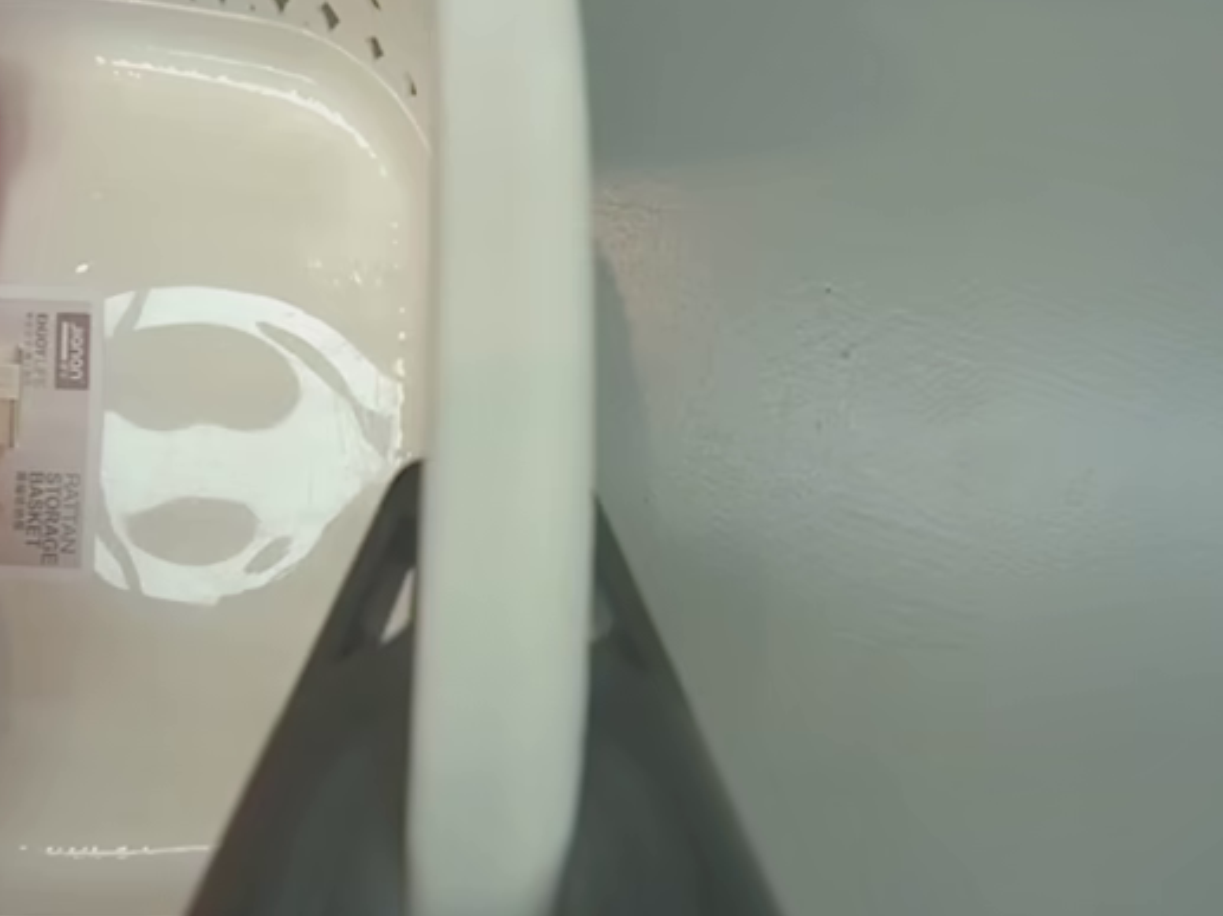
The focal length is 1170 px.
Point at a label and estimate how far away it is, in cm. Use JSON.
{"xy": [10, 521], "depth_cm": 20.5}
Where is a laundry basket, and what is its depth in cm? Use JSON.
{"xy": [294, 84], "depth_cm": 20.6}
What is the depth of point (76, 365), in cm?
20.6
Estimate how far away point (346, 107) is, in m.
0.207
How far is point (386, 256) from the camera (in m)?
0.211
